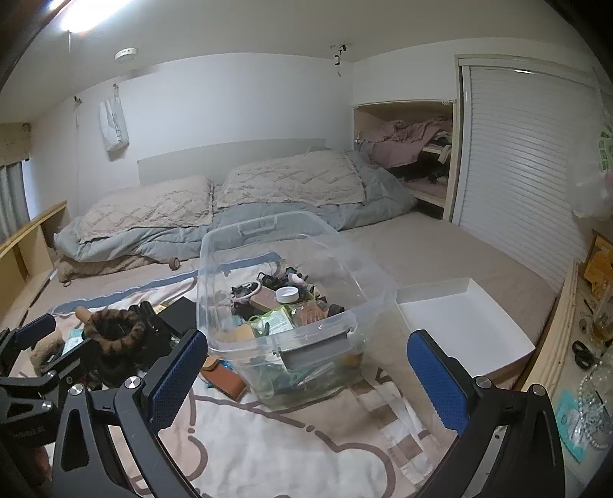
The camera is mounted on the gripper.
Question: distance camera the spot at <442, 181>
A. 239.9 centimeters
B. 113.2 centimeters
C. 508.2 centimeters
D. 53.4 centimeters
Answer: B

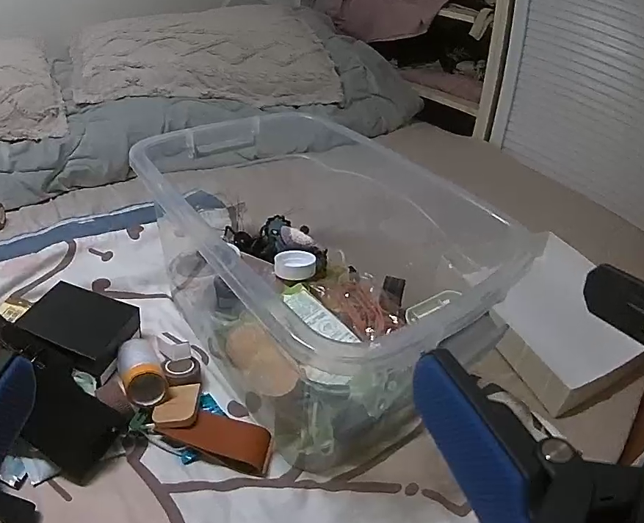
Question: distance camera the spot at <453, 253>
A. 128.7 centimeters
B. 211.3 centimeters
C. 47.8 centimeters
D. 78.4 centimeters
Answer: C

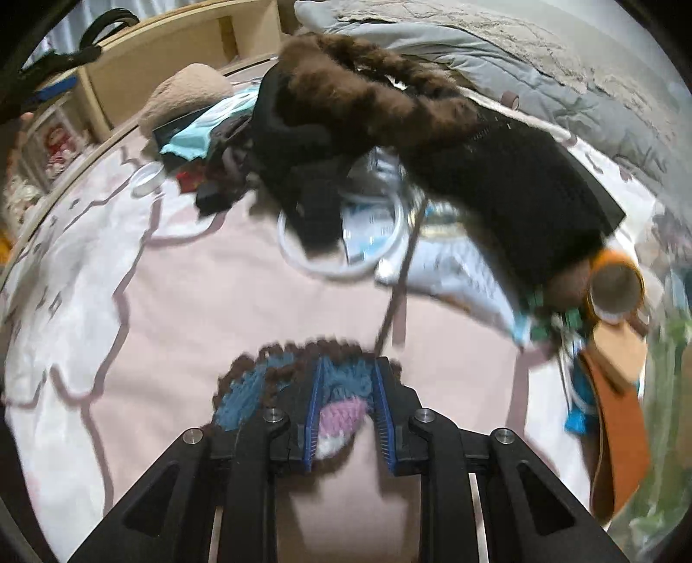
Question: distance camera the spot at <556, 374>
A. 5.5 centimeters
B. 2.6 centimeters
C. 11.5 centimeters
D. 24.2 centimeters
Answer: C

